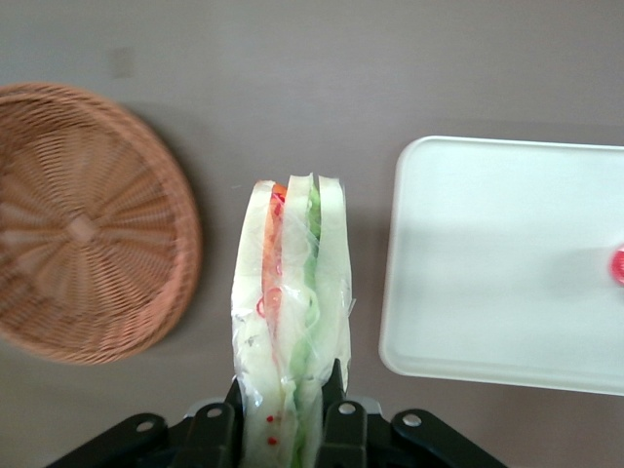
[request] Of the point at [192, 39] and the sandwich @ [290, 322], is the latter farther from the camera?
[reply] nope
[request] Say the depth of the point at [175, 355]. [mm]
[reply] 464 millimeters
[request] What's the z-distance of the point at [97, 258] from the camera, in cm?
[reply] 43.1 centimeters
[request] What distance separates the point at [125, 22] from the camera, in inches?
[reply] 15.3 inches
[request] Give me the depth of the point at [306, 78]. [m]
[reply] 0.383 meters
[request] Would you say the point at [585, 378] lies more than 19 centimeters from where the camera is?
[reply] yep
